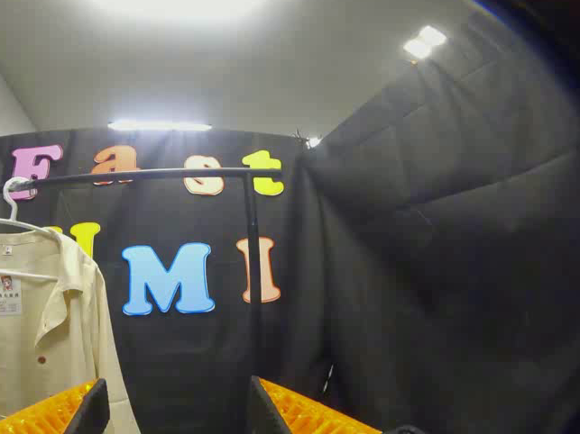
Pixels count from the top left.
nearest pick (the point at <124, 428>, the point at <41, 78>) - The point at <124, 428>.
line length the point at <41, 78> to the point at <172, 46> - 1.281 m.
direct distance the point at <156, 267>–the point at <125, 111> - 2.381 m.
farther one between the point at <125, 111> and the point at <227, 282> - The point at <125, 111>.
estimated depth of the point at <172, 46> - 1.921 m.
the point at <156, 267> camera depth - 0.962 m.
